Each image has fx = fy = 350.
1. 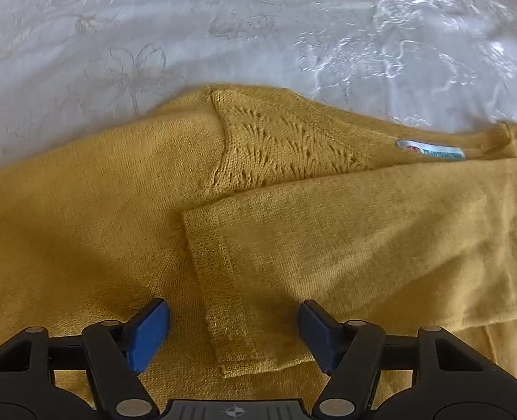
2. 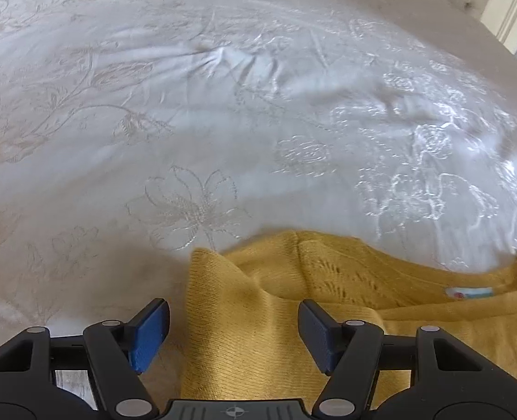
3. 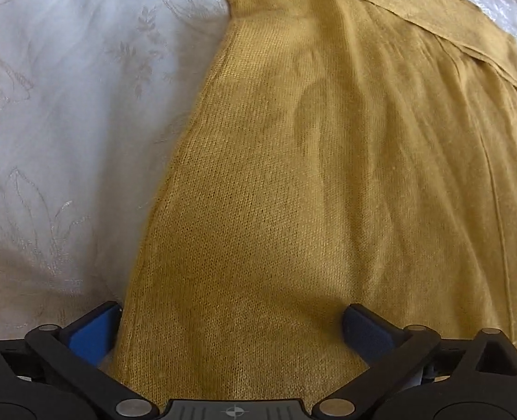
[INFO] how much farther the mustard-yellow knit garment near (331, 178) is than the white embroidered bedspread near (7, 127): 4 cm
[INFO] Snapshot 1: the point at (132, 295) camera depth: 14 cm
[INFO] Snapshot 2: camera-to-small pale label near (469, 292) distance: 21 cm
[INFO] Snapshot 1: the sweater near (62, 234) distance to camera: 14 cm
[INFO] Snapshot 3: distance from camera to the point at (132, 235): 11 cm
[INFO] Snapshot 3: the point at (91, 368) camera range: 7 cm
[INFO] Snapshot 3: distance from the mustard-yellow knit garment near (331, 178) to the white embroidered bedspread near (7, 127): 14 cm
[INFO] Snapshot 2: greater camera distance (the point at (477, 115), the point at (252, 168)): the point at (477, 115)
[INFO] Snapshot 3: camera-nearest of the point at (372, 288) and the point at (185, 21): the point at (372, 288)
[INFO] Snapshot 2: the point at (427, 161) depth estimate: 31 cm
